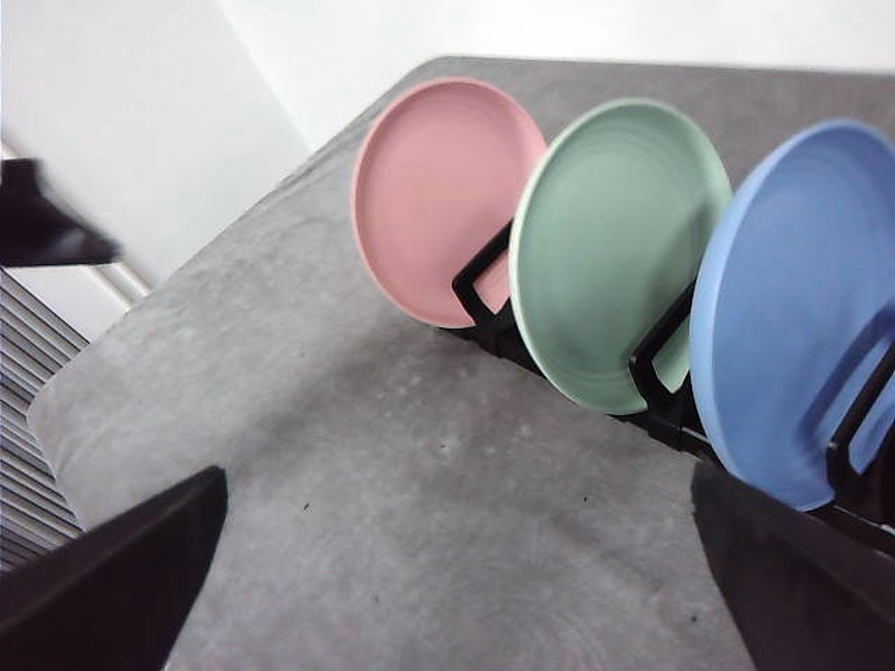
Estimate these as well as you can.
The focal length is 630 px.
(1) Destination is the pink plate located at column 449, row 157. Moving the blue plate located at column 793, row 301 there: closer to the camera or farther from the camera?
Solution: Farther
(2) On screen, is the pink plate located at column 449, row 157 positioned down or up compared with the blue plate located at column 793, row 301?
Solution: Up
(3) which way does the pink plate located at column 449, row 157 need to move to get to the black rack located at column 862, row 509? left or right?
Solution: Right
(4) Seen in this image, does the blue plate located at column 793, row 301 lie left or right of the gripper?
Solution: Right
(5) Does the pink plate located at column 449, row 157 lie closer to the camera than the black rack located at column 862, row 509, or farther from it?
Solution: Farther
(6) Judging by the image, which way, down or up, should the black rack located at column 862, row 509 go to reach the green plate located at column 625, row 196?
Solution: Up
